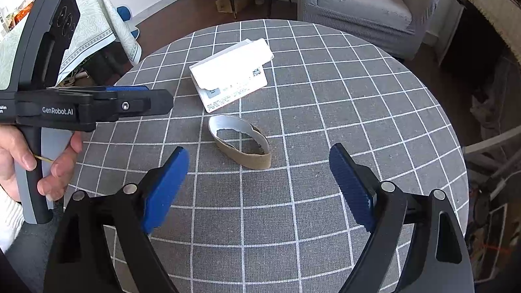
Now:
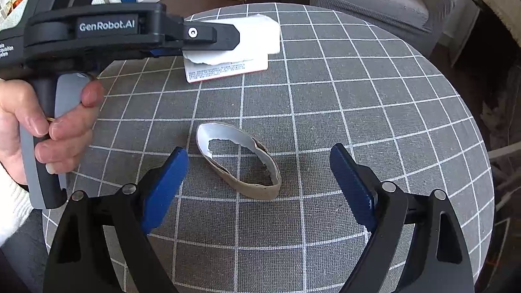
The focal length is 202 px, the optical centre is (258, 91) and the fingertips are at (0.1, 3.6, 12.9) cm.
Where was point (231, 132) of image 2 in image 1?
[234, 122]
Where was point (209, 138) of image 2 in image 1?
[217, 128]
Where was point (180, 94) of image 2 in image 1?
[190, 98]
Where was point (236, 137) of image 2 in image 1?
[238, 126]
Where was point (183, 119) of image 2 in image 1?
[194, 116]
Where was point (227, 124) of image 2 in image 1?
[230, 116]
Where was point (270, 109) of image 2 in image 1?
[262, 105]
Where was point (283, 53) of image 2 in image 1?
[271, 62]
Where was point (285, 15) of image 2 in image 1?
[273, 31]
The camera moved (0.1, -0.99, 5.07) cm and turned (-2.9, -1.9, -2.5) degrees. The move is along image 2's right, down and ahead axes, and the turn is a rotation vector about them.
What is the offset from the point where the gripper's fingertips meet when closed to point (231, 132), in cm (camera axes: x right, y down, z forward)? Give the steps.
Same point in image 1: (234, 122)
Lens distortion: small
Without the rotation = (234, 122) rotated by (2.9, 1.9, 2.5) degrees = (240, 111)
Disparity in y = 111 - 132 = -21 px
Pixels from centre = 111 - 91 = 20 px
Depth = (focal length * move down - pixels from centre * move ahead) / disparity = (202 * (-0.99) - 20 * 5.07) / (-21) = (-199.98 - 101.4) / (-21) = -301.38 / (-21) = 14.4 cm
Right of the camera = (x - centre x) * depth / focal length = (231 - 258) * 14.4 / 202 = -1.9 cm
Down from the camera = (y - centre y) * depth / focal length = (132 - 91) * 14.4 / 202 = 2.9 cm
From the fingertips = (right, down, depth) - fingertips = (-1.9, 2.9, 14.4) - (0.1, 3.6, 12.9) = (-2.0, -0.7, 1.5) cm
Would the fingertips close on that exact spot? no
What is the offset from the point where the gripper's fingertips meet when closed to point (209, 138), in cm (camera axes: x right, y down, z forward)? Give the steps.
Same point in image 1: (217, 128)
Lens distortion: small
Without the rotation = (217, 128) rotated by (2.9, 1.9, 2.5) degrees = (223, 116)
Disparity in y = 116 - 138 = -22 px
Pixels from centre = 116 - 91 = 25 px
Depth = (focal length * move down - pixels from centre * move ahead) / disparity = (202 * (-0.99) - 25 * 5.07) / (-22) = (-199.98 - 126.75) / (-22) = -326.73 / (-22) = 14.9 cm
Right of the camera ~ -3.7 cm
Down from the camera ~ 3.6 cm
From the fingertips = (right, down, depth) - fingertips = (-3.7, 3.6, 14.9) - (0.1, 3.6, 12.9) = (-3.8, 0.0, 2.0) cm
Would the fingertips close on that exact spot? no
